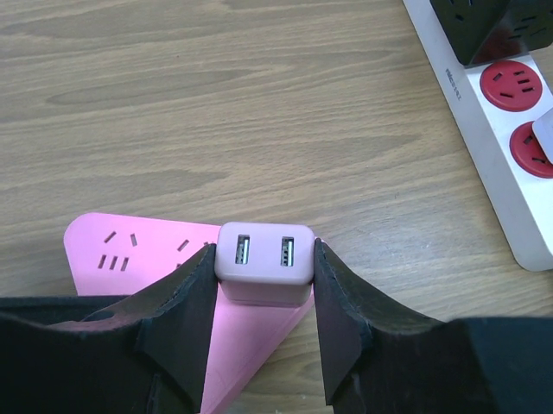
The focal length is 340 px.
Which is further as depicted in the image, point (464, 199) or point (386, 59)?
point (386, 59)

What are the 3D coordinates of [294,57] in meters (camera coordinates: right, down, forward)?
(0.012, -0.115, 0.256)

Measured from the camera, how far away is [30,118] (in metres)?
0.248

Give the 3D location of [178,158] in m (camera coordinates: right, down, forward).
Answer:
(-0.069, -0.035, 0.235)

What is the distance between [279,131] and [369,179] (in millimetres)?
70

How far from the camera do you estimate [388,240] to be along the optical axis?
21.5 cm

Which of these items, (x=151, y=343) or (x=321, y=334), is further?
(x=321, y=334)

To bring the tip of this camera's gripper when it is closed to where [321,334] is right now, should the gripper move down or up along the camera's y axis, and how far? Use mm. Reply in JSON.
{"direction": "down", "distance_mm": 24}

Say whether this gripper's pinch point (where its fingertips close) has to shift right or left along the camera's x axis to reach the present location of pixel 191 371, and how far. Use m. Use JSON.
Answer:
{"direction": "left", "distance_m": 0.021}

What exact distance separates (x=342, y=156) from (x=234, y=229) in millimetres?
119

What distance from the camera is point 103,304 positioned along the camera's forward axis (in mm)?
152

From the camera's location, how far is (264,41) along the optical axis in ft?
0.855

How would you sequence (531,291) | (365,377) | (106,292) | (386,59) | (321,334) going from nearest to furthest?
(365,377) < (321,334) < (106,292) < (531,291) < (386,59)

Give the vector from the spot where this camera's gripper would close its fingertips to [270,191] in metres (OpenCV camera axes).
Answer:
(0.000, -0.031, 0.078)

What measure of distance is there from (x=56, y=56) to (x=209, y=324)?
10.18 inches

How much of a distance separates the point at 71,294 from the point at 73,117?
127 millimetres

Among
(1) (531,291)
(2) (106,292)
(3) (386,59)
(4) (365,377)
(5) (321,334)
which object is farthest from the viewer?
(3) (386,59)

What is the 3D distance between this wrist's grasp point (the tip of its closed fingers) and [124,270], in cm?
8.3

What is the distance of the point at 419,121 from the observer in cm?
23.8

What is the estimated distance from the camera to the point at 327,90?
24.7 centimetres

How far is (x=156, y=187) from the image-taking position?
230 millimetres

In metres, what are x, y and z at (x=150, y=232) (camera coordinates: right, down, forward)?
(-0.072, 0.013, 0.191)

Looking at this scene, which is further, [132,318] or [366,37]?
[366,37]

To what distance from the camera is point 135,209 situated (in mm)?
226

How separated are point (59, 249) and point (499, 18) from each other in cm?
28.8

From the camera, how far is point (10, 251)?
0.221m

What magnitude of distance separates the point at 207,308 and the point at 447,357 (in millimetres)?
98
